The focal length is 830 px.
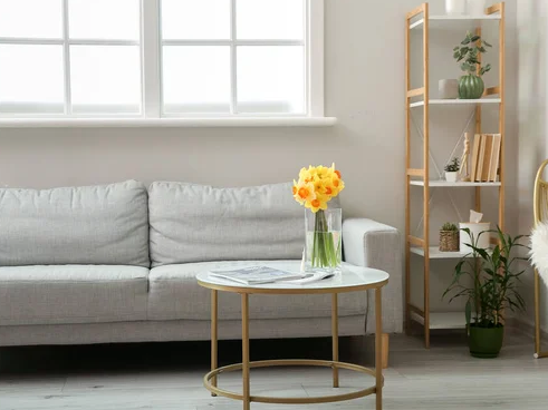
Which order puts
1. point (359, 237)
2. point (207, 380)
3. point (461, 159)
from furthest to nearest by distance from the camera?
point (461, 159), point (359, 237), point (207, 380)

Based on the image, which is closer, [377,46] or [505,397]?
[505,397]

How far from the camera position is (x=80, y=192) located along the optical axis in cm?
390

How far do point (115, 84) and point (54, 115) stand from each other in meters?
0.35

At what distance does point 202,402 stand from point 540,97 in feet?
7.45

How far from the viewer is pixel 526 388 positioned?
327 cm

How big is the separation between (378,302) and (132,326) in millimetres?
1110

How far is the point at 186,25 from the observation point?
4.25 metres

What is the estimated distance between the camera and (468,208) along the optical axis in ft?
14.4

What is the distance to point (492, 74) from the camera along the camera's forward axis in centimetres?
436

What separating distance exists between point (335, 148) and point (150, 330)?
4.78ft

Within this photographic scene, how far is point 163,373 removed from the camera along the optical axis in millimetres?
3494

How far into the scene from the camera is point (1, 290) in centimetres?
329

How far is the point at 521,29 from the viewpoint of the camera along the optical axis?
4298 mm

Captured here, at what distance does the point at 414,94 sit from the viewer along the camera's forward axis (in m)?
4.16

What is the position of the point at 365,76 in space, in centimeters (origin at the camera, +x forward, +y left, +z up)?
(430, -47, 66)

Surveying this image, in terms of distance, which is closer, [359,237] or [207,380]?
[207,380]

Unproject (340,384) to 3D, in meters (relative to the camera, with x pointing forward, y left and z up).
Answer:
(3.30, -0.27, -0.71)

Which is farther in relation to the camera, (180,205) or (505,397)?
(180,205)

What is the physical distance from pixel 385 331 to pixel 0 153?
207cm

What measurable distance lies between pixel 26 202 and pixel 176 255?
28.9 inches

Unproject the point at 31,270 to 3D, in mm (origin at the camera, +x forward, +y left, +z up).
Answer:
(3454, 1011, -273)

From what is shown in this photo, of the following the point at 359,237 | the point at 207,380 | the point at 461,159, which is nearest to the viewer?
the point at 207,380
